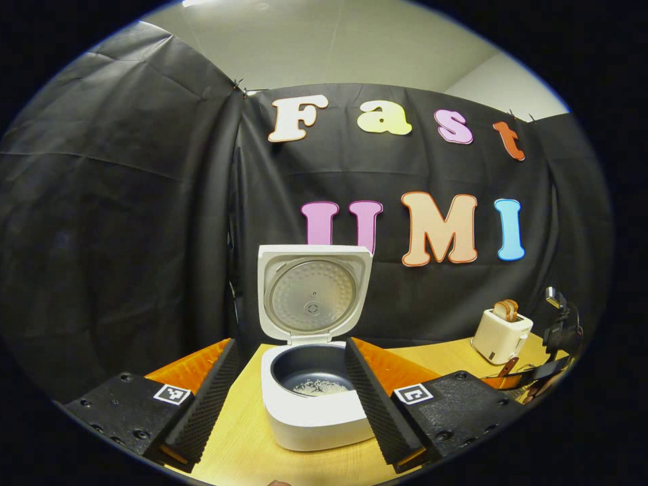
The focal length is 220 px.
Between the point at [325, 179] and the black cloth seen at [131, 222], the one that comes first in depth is the black cloth seen at [131, 222].
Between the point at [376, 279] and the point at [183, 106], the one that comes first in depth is the point at [183, 106].
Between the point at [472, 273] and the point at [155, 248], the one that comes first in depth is the point at [155, 248].
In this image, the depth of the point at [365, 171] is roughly 83.7 cm.
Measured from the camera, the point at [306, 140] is 88.6 cm away.
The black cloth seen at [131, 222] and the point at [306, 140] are 81.4 cm apart.
